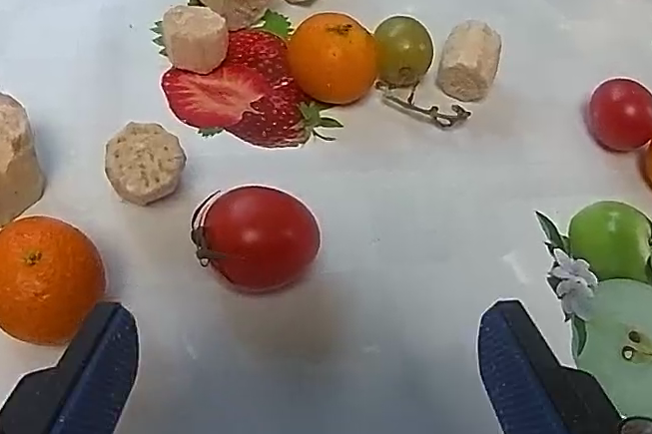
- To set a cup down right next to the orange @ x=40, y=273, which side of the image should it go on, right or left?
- left
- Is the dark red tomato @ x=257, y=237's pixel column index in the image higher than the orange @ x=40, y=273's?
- yes
